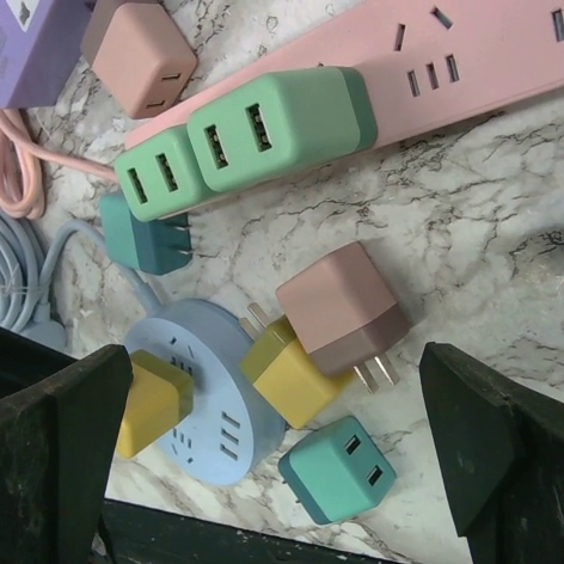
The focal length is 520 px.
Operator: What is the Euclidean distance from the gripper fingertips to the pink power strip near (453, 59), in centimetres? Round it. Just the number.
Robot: 10
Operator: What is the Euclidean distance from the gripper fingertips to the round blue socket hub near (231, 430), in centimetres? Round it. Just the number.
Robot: 15
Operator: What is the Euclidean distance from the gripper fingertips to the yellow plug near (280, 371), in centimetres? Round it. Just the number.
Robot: 9
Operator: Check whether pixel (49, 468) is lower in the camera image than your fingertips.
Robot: yes
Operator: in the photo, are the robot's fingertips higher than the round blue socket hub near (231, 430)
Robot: yes
